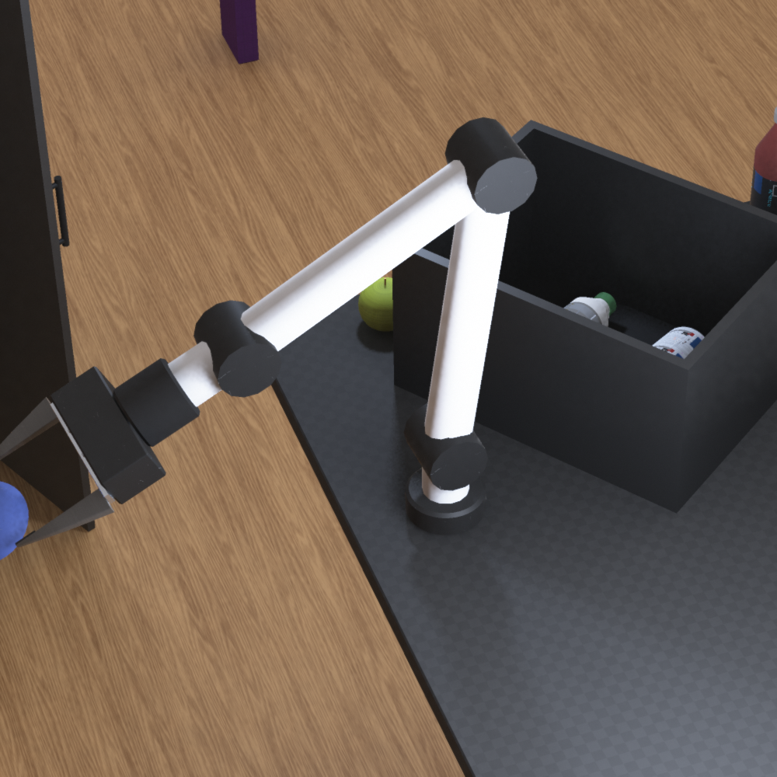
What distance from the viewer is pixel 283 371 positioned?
3182mm

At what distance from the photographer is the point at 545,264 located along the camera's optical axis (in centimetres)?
330.8

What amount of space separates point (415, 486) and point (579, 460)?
205 mm

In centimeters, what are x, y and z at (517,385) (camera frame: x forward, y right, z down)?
(302.2, 15.2, -0.4)

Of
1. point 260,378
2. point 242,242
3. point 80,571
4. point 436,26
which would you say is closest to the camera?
point 260,378

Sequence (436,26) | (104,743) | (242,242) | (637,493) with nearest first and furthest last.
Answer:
(637,493)
(104,743)
(242,242)
(436,26)

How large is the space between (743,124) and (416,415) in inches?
83.35

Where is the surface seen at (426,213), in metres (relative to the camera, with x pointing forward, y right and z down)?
(2.672, 0.039, -0.182)

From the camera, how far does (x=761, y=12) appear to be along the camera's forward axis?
16.918 feet

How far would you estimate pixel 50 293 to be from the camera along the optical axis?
3.768 m

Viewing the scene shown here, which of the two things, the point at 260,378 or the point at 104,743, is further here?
the point at 104,743

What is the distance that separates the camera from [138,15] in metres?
5.182

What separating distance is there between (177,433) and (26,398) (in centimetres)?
32.6

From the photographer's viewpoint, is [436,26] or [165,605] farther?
[436,26]

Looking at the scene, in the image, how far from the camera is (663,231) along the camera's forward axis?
3.149m

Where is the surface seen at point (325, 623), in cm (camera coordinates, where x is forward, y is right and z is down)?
(392.0, -9.6, 35.8)

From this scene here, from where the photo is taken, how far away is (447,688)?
278.6 cm

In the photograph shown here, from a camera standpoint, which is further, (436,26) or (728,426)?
(436,26)

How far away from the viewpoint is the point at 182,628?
391.7cm

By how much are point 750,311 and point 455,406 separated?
36.1 cm

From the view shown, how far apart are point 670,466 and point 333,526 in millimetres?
1212

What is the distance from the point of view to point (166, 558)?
13.220 ft

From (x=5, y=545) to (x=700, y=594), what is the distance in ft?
2.545
